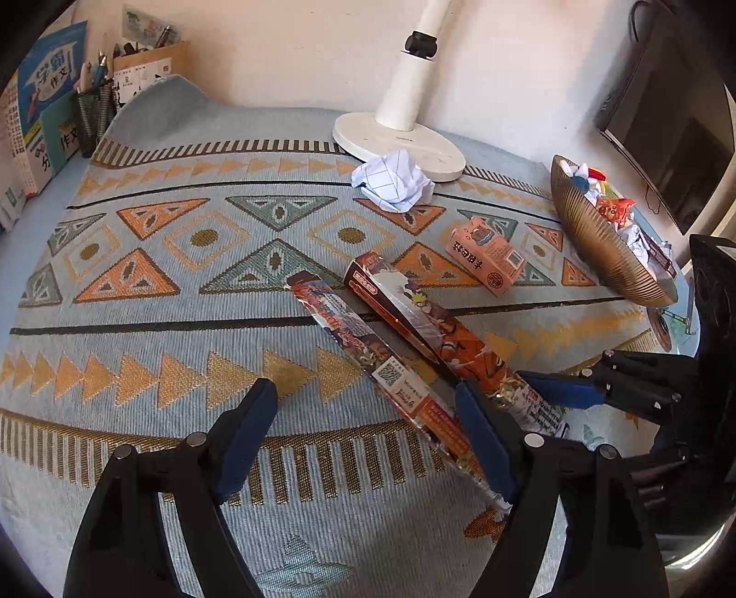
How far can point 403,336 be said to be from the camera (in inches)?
6.05

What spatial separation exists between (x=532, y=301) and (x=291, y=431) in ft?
0.659

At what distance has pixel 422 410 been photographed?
0.388ft

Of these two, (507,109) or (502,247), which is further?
(507,109)

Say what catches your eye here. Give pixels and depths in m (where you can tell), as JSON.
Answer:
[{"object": "mesh pen holder", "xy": [94, 114]}, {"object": "dark monitor", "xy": [672, 124]}, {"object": "gold ribbed bowl", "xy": [594, 238], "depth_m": 0.227}, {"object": "white desk lamp", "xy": [400, 133], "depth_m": 0.288}, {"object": "red-orange long box", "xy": [368, 354], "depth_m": 0.125}]

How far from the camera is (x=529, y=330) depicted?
183mm

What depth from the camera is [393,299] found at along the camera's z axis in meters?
0.144

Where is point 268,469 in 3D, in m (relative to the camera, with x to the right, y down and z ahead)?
(-0.041, 0.069, 0.101)

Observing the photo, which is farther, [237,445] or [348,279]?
[348,279]

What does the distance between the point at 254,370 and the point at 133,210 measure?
0.172 metres

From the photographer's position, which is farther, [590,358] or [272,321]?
[590,358]

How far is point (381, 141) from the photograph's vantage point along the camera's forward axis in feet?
0.852

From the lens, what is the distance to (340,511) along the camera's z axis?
0.098 m

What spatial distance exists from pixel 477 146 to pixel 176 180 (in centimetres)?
42.2

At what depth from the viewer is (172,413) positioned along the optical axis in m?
0.101

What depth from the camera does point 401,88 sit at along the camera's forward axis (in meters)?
0.248

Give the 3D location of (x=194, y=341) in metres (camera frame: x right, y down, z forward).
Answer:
(-0.086, 0.017, 0.123)

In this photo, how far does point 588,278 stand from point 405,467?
308 mm
